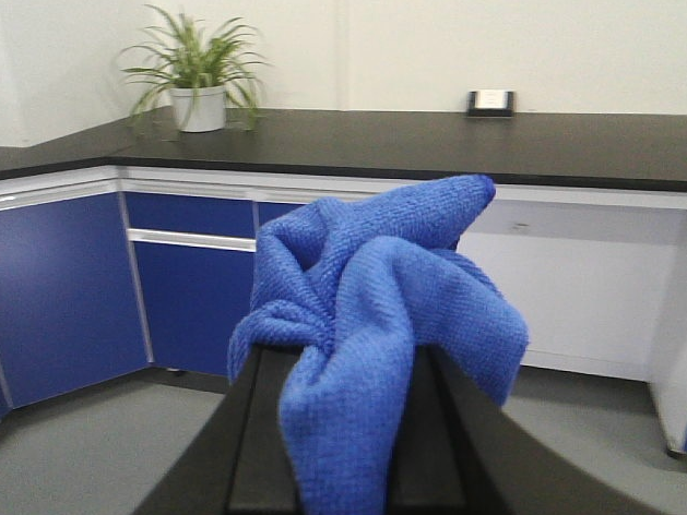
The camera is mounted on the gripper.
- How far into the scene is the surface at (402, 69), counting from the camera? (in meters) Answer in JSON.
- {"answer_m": 1.80}
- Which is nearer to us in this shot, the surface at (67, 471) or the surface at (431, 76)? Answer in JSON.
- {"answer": "surface at (67, 471)"}
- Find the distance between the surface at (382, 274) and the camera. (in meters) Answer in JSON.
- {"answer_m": 0.10}
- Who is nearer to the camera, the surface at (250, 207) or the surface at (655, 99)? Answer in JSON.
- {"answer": "surface at (250, 207)"}
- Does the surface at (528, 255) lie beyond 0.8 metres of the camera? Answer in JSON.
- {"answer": true}
